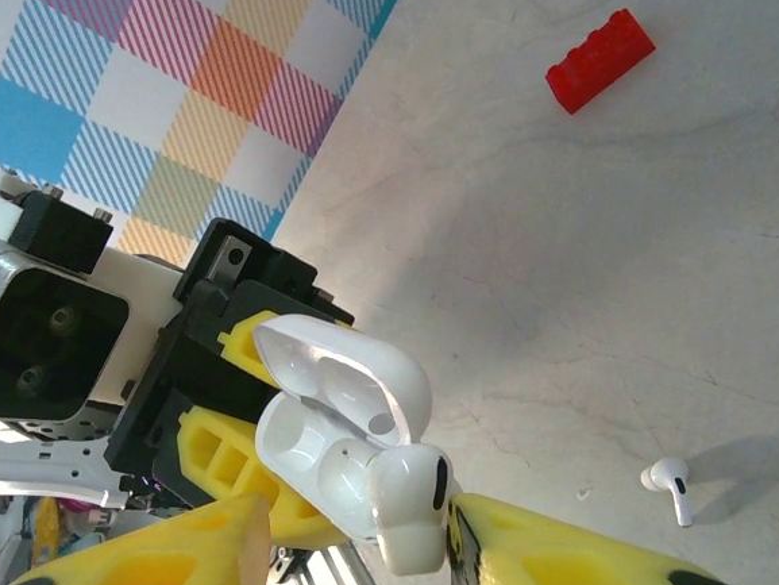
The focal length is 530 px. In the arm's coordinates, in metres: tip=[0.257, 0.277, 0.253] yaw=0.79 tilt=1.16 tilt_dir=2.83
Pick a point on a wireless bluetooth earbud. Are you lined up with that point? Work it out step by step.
Wireless bluetooth earbud: pixel (668, 474)
Going straight down, the gripper lands at: (748, 569)
Offset right in the image ≈ -0.017 m
Offset up in the image ≈ 0.043 m
Image right, in the arm's axes = (cos(yaw), sin(yaw)) = (cos(0.79), sin(0.79)) = (0.704, 0.710)
Image up, in the arm's axes = (-sin(yaw), cos(yaw)) = (-0.710, 0.704)
Move = offset right × image right + offset up × image up = -0.017 × (0.704, 0.710) + 0.043 × (-0.710, 0.704) = (-0.042, 0.018) m
Goal = tip + move = (0.257, 0.277) + (-0.042, 0.018) = (0.215, 0.295) m
Distance to move = √((-0.042)² + 0.018²) = 0.046 m
Lined up (within 0.02 m)? 0.046 ≥ 0.02, so no
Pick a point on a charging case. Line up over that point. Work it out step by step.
Charging case: pixel (357, 399)
Going straight down, the gripper lands at: (748, 569)
Offset right in the image ≈ -0.008 m
Offset up in the image ≈ 0.027 m
Image right, in the arm's axes = (cos(yaw), sin(yaw)) = (cos(0.79), sin(0.79)) = (0.704, 0.710)
Image up, in the arm's axes = (-sin(yaw), cos(yaw)) = (-0.710, 0.704)
Move = offset right × image right + offset up × image up = -0.008 × (0.704, 0.710) + 0.027 × (-0.710, 0.704) = (-0.025, 0.013) m
Goal = tip + move = (0.257, 0.277) + (-0.025, 0.013) = (0.232, 0.290) m
Distance to move = √((-0.025)² + 0.013²) = 0.028 m
Already lined up (within 0.02 m)? 0.028 ≥ 0.02, so no
